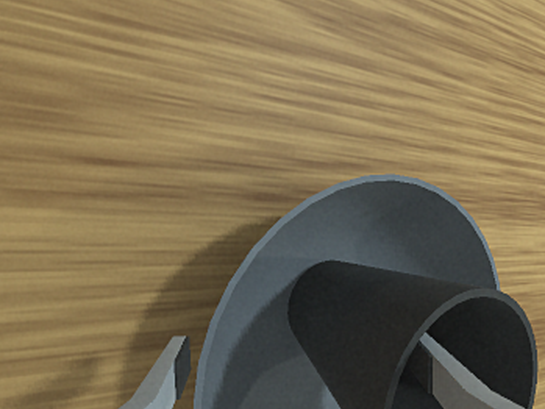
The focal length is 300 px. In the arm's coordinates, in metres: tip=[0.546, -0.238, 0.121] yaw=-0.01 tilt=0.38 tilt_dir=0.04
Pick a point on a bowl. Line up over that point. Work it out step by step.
Bowl: pixel (261, 362)
Spot straight below the gripper: (246, 293)
Error right in the image ≈ 0.012 m
Error up in the image ≈ -0.047 m
Image right, in the arm's axes = (cos(yaw), sin(yaw)) = (cos(-0.01), sin(-0.01)) = (1.000, -0.010)
Image up, in the arm's axes = (-sin(yaw), cos(yaw)) = (0.010, 1.000)
Move = error right · image right + error up · image up = 0.012 · (1.000, -0.010) + (-0.047) · (0.010, 1.000) = (0.012, -0.047) m
Target = tip + move = (0.546, -0.238) + (0.012, -0.047) = (0.558, -0.285) m
Distance to move = √(0.012² + (-0.047)²) = 0.049 m
Lined up to begin with (within 0.02 m)? 0.049 ≥ 0.02, so no
